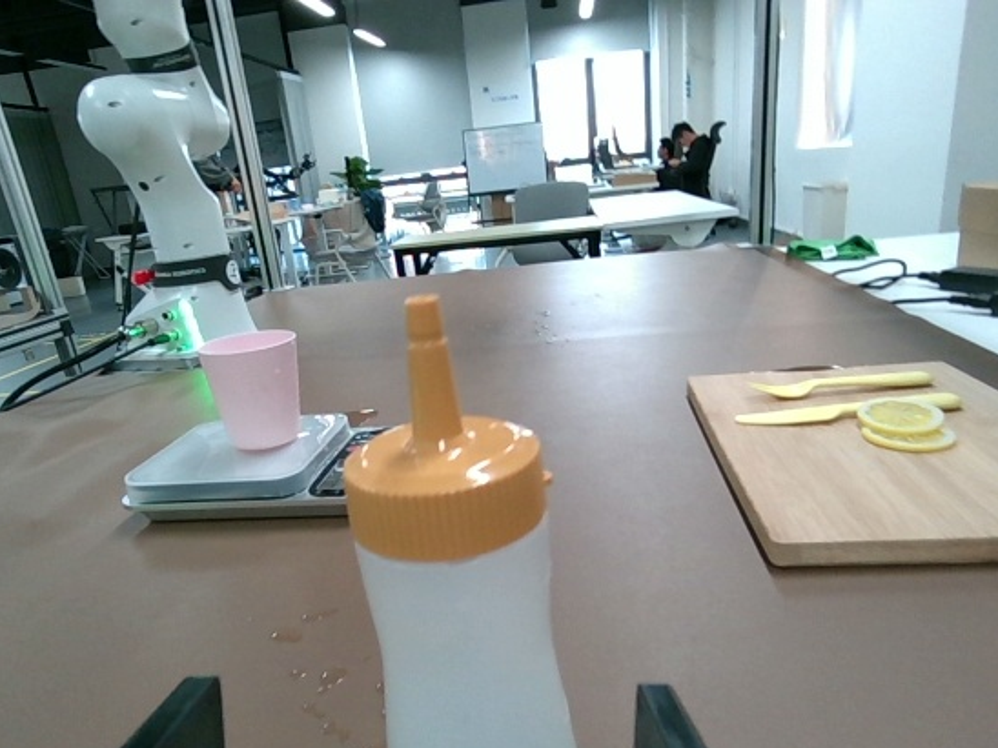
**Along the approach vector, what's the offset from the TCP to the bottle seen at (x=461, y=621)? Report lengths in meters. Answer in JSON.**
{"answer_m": 0.015}

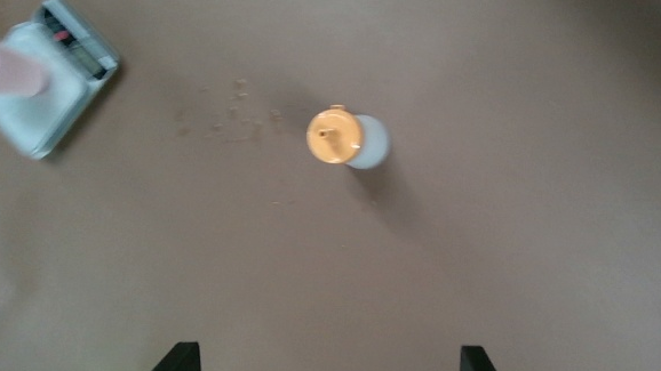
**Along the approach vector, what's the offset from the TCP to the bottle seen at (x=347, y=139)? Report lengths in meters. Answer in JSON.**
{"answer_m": 0.287}

